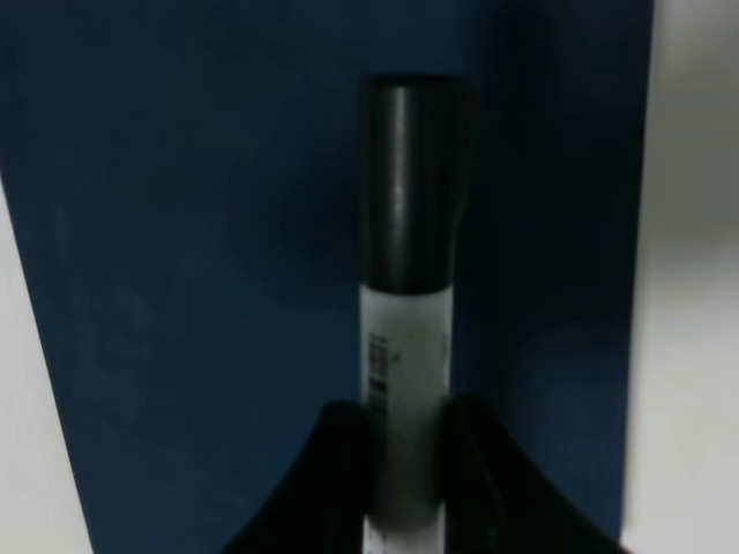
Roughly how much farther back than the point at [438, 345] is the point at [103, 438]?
0.086m

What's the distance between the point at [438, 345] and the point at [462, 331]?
0.073m

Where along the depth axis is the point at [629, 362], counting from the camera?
0.196m

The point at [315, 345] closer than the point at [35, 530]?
yes

